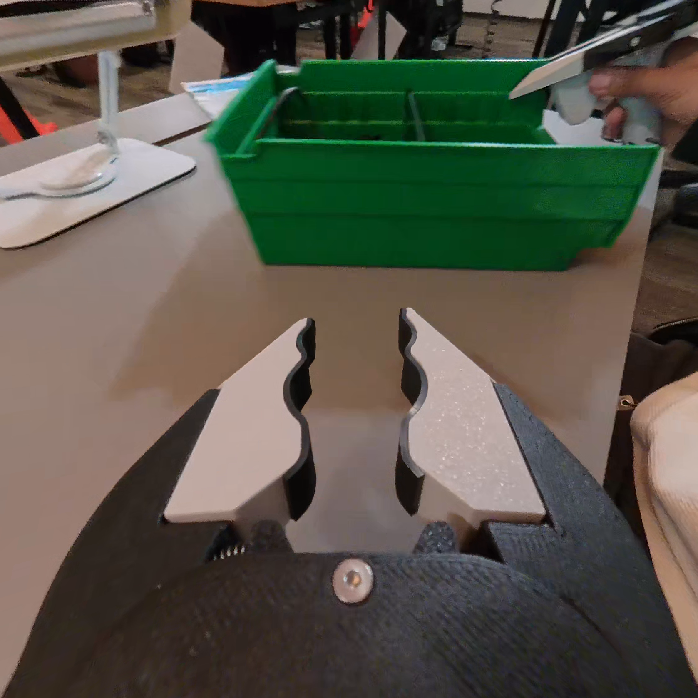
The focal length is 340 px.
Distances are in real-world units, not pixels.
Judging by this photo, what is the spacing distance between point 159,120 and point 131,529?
663mm

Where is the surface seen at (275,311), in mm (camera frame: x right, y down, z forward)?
(-57, -29, 260)

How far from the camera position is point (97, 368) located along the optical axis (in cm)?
22.8

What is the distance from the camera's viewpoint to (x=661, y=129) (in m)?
0.323

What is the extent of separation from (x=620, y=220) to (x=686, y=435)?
155 mm

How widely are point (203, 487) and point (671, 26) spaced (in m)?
0.449

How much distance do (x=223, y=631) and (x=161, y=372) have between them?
8.30 inches

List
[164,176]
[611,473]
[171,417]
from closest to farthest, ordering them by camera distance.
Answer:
[171,417], [611,473], [164,176]

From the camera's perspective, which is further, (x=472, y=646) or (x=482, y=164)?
(x=482, y=164)

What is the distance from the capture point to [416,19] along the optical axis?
3.100 m

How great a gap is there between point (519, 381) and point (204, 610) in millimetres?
213

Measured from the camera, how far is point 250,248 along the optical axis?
1.029ft

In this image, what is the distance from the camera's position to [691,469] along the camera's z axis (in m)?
0.199

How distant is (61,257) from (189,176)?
6.86 inches

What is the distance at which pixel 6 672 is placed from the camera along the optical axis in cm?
13.4

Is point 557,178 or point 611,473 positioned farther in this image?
point 611,473

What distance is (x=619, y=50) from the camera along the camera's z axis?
0.280 meters

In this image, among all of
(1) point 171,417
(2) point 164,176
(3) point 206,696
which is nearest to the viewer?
(3) point 206,696

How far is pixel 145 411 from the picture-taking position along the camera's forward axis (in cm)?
20.7

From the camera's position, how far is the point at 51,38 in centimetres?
26.4

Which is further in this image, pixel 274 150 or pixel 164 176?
pixel 164 176

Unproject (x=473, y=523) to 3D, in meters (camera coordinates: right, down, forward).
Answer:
(0.023, 0.033, 0.062)

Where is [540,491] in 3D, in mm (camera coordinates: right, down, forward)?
(38, 28, 66)
